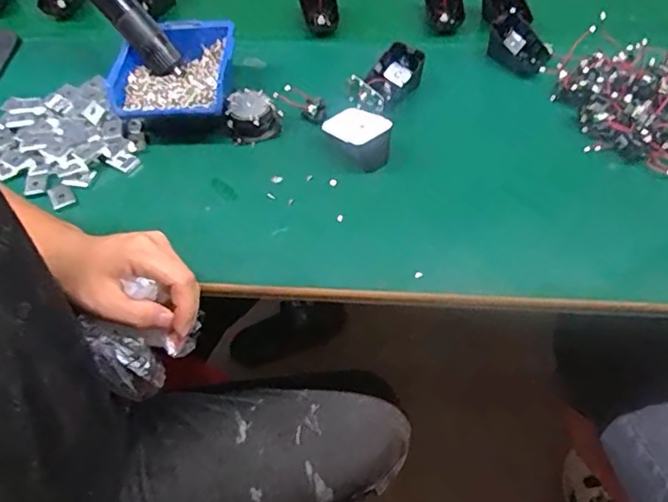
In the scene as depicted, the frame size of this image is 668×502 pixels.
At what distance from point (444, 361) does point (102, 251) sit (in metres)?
0.90

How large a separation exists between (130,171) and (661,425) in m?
0.59

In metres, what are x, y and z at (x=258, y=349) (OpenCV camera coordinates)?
(-0.173, 0.229, 1.281)

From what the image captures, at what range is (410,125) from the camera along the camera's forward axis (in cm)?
58.7

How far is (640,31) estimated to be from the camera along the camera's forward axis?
2.215 ft

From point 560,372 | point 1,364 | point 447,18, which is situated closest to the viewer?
point 1,364

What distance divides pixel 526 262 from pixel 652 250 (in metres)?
0.11

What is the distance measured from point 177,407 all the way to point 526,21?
57.8 centimetres

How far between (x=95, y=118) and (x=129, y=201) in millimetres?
110

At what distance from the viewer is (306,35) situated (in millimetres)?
721

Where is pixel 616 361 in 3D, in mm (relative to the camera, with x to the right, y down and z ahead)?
(561, 218, 1047)

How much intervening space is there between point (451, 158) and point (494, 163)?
44 millimetres

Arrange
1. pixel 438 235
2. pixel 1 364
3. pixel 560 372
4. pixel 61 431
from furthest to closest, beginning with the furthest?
pixel 560 372 → pixel 438 235 → pixel 61 431 → pixel 1 364

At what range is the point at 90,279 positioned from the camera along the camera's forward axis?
0.41 m

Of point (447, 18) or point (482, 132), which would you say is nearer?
point (482, 132)

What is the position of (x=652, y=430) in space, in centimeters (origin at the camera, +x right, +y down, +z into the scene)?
(31.7, 17.8, 52.0)

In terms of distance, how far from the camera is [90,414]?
0.41 m

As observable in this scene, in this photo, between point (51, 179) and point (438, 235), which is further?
point (51, 179)

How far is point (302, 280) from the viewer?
18.52 inches

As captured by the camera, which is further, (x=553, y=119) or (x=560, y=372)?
(x=560, y=372)

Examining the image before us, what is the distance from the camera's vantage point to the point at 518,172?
0.54 meters

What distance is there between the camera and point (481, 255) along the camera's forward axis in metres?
0.48

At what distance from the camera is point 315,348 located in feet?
4.13
